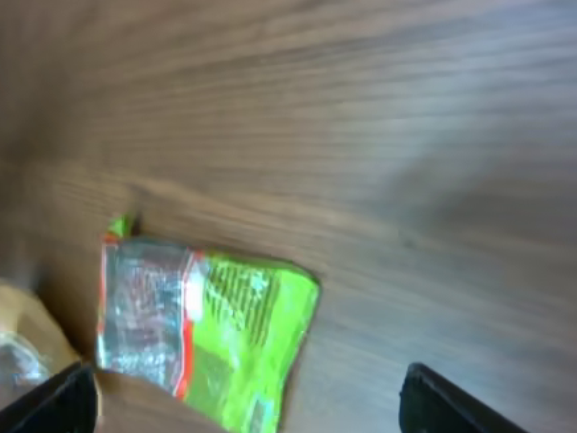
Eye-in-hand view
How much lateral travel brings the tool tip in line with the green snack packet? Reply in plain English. The left-right offset of the green snack packet with respect to the end effector is 1.1 in left.
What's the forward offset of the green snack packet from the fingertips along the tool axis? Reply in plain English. To be level with the green snack packet, the gripper must still advance 7.1 in.
